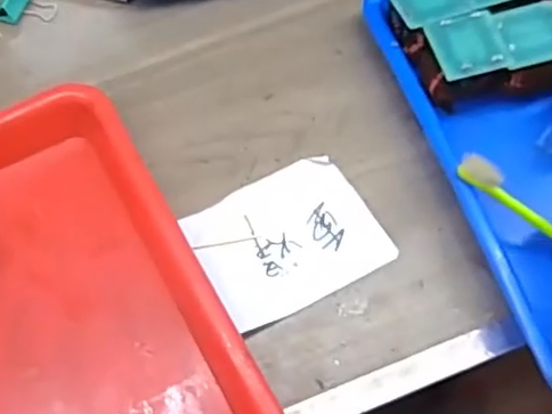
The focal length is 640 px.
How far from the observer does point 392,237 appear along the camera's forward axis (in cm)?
45.2

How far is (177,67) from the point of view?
502mm

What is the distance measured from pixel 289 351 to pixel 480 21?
261 mm

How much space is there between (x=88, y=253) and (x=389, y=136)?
0.765 feet

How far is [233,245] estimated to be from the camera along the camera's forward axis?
43.6 cm

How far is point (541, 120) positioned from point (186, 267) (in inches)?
11.03

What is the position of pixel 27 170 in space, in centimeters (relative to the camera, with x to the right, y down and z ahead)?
(-18.6, -2.7, 46.7)

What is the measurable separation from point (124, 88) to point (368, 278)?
0.737ft

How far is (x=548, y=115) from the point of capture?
0.502m

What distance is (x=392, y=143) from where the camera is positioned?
1.612 ft

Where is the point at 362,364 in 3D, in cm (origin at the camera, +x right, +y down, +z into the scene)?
(5.2, 10.0, 40.4)

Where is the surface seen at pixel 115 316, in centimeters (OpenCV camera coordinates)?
(-10.8, 7.4, 41.4)

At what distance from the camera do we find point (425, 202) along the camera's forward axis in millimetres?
469

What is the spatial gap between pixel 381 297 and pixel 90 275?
0.641 feet

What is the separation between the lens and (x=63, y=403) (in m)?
0.376

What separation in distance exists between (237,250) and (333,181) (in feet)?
0.279

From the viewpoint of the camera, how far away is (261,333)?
0.406m

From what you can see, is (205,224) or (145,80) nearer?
(205,224)

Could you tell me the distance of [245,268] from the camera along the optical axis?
1.405 feet
